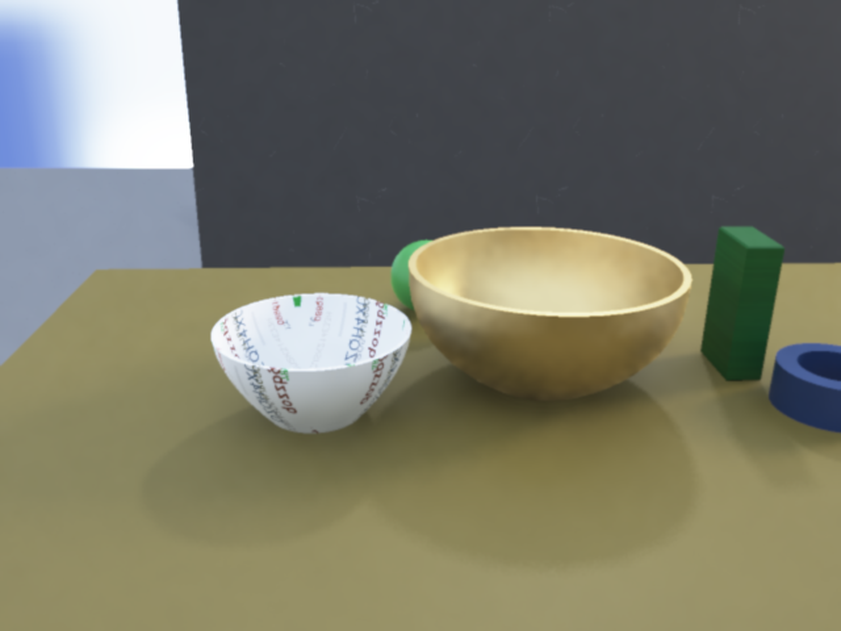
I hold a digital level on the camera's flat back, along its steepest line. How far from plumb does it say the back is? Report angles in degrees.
22
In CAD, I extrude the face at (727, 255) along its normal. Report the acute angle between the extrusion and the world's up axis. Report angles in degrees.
90
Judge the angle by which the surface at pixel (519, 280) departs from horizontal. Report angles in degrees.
63
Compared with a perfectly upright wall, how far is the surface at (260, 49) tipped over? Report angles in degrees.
0
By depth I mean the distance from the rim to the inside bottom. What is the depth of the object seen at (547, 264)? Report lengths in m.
0.048
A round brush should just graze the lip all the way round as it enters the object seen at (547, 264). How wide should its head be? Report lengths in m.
0.116
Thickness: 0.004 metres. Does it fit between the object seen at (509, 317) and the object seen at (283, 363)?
yes
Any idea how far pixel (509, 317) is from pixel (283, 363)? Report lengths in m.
0.111
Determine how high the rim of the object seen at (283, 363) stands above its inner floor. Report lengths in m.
0.035
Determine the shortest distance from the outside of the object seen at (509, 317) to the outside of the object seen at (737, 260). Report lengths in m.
0.024
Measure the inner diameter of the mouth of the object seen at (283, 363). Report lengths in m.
0.078
